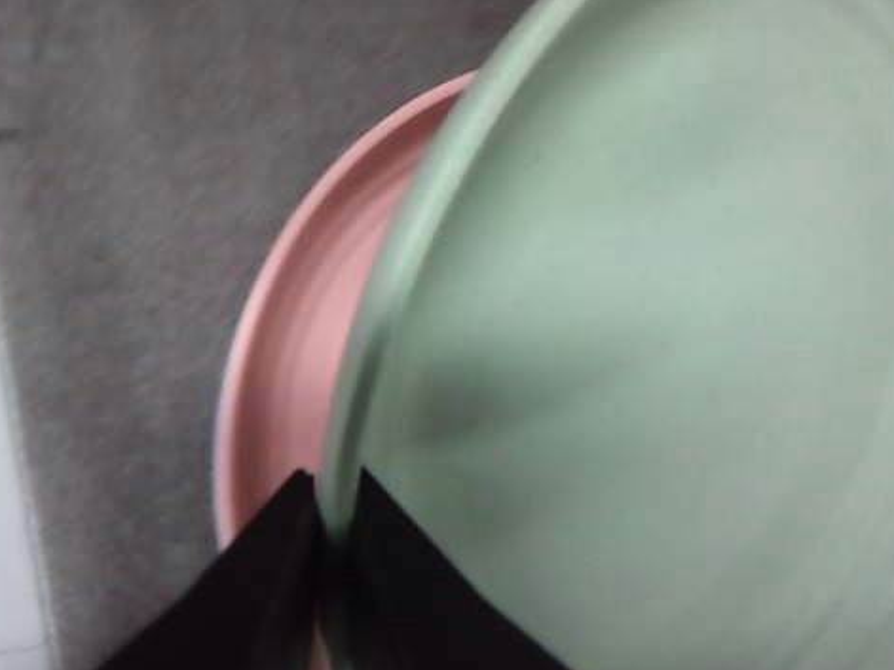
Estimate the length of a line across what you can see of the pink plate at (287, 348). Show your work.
True span ~ 10.9 cm
Edges: (220, 543), (386, 119)
Span in pixels = sqrt((386 - 220)**2 + (543 - 119)**2) = 455 px
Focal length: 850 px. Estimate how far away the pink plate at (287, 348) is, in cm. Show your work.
Depth = focal length * true span / span in pixels = 850 * 10.9 / 455 = 20.4 cm
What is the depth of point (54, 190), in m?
0.215
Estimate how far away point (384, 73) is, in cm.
24.3
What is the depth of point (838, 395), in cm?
17.9
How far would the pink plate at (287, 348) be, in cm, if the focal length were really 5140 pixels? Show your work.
Depth = focal length * true span / span in pixels = 5140 * 10.9 / 455 = 123.1 cm
